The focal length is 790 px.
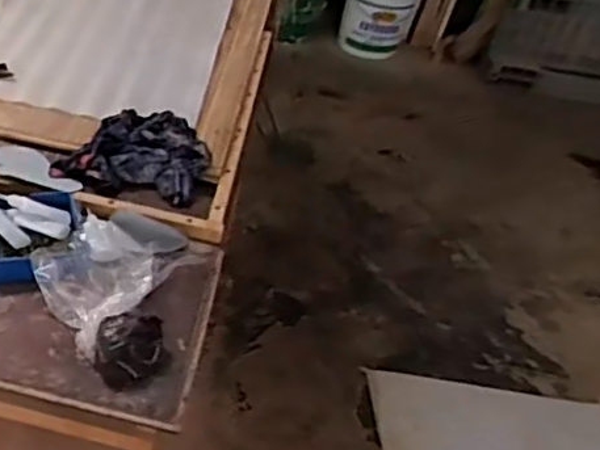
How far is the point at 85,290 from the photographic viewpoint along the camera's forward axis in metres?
0.96

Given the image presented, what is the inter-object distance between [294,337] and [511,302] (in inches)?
24.36

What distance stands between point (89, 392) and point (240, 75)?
0.76m

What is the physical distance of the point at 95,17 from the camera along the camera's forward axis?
1.59 m

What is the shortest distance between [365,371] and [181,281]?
1036 millimetres

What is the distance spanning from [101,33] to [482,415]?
1.20 m

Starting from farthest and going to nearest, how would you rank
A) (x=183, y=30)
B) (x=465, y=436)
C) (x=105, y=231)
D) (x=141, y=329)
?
1. (x=465, y=436)
2. (x=183, y=30)
3. (x=105, y=231)
4. (x=141, y=329)

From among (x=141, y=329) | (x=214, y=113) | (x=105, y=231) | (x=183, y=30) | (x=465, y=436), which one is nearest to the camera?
(x=141, y=329)

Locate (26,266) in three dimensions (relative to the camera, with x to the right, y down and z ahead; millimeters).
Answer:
(-351, 52, 974)

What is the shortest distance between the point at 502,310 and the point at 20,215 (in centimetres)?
156.9

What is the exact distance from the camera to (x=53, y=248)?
987mm

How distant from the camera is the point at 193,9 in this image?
5.548ft

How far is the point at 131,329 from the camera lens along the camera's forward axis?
899mm

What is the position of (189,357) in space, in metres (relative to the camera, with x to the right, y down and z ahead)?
(-0.133, 0.162, 0.952)

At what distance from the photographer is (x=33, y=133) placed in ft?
4.02

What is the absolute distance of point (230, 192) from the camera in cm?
123.7

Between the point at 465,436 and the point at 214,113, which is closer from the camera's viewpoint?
the point at 214,113

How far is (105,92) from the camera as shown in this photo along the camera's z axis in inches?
52.44

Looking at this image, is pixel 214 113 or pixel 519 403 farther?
pixel 519 403

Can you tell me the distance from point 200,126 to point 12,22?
19.29 inches

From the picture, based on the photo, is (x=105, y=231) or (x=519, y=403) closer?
(x=105, y=231)

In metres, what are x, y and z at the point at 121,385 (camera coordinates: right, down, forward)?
(-0.206, 0.187, 0.892)

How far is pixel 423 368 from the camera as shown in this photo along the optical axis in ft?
6.89
